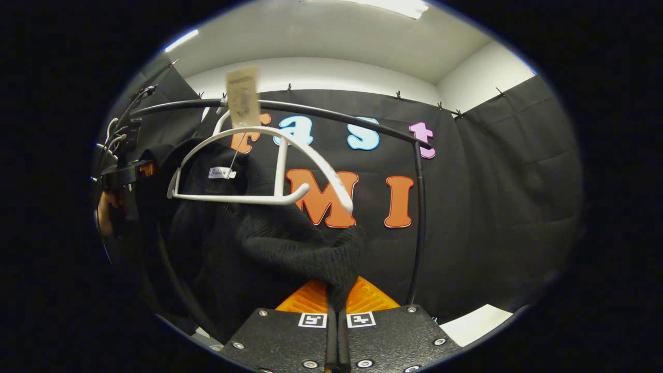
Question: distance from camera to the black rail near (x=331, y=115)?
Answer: Approximately 11.2 inches.

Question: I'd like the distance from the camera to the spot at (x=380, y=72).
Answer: Approximately 56.1 inches.

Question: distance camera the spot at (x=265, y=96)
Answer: Approximately 40.6 inches.

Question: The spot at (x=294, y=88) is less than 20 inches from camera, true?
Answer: No.

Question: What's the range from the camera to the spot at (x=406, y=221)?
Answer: Approximately 33.6 inches.

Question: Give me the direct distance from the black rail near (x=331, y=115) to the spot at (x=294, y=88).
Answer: Approximately 46.4 inches.

